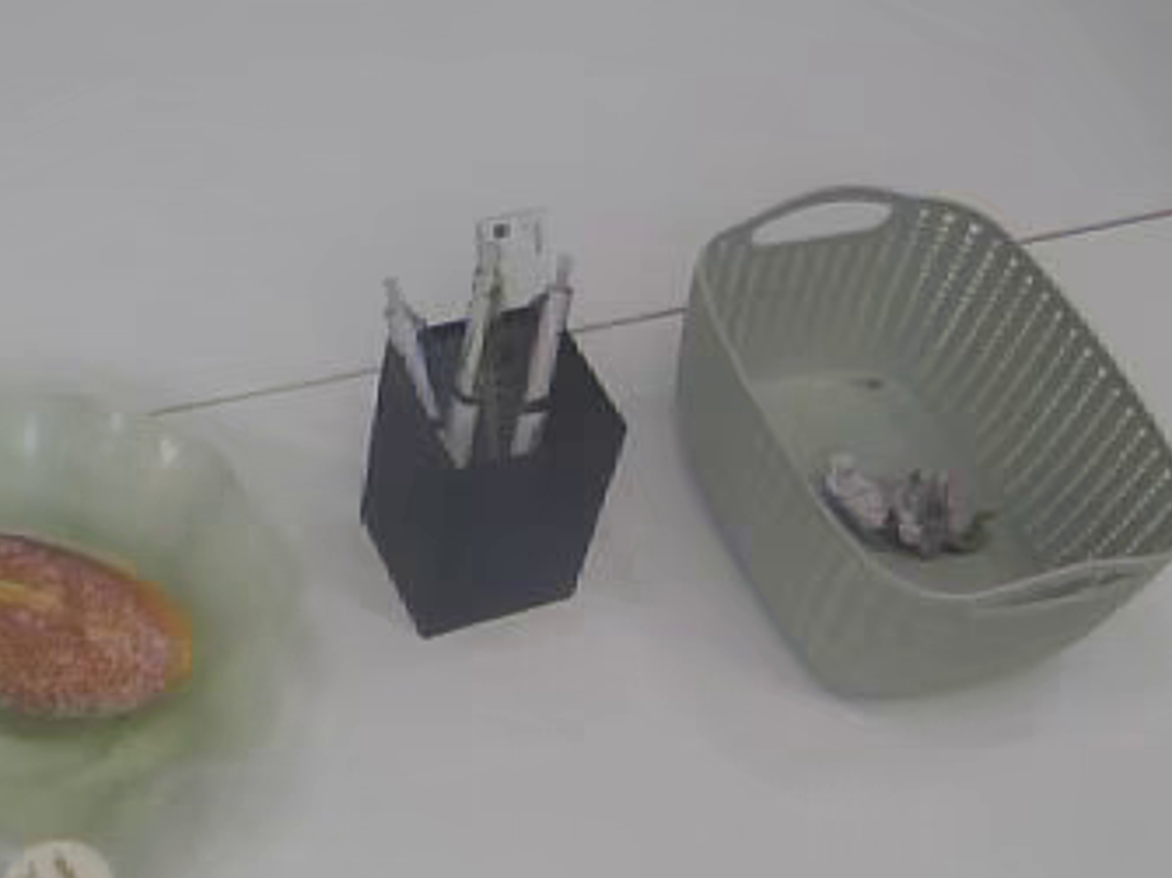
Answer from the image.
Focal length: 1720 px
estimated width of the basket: 6.8 in
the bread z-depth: 24.7 in
